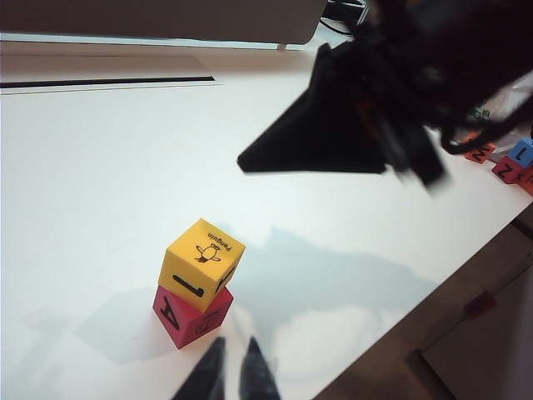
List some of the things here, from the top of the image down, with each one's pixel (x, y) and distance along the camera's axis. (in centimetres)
- red cube block: [480, 154], 90.7 cm
- red cube block: [508, 170], 88.2 cm
- yellow cube block: [200, 263], 31.1 cm
- red cube block: [184, 323], 33.3 cm

